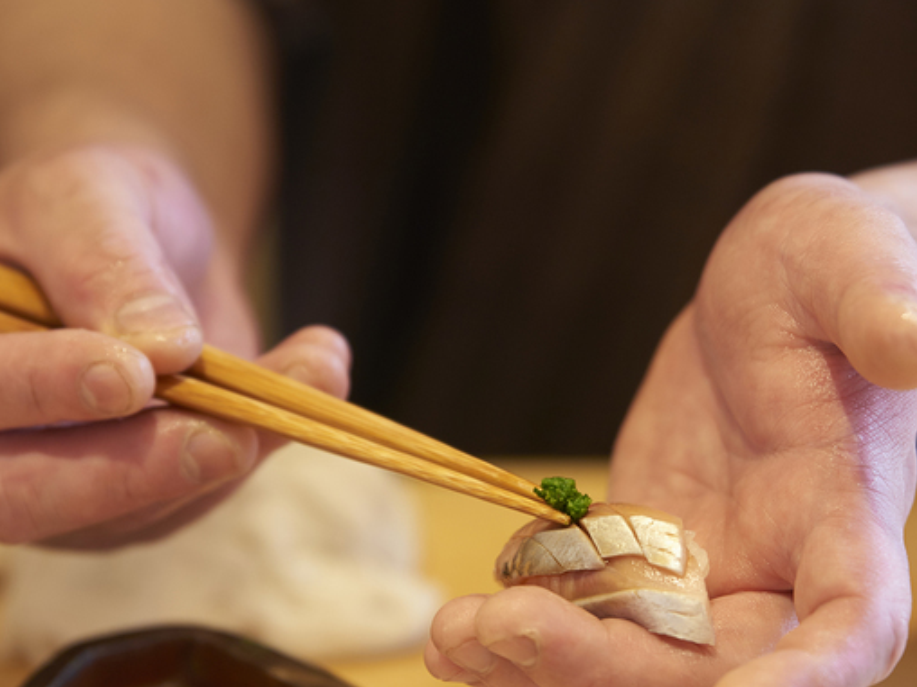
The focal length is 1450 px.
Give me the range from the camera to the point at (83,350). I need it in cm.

37.4 centimetres

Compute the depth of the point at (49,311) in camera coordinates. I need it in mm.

412 millimetres

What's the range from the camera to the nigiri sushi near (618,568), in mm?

355 millimetres

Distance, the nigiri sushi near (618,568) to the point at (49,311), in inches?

7.3 inches

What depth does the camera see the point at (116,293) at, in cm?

39.1 centimetres

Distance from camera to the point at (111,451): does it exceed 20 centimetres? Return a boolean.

true

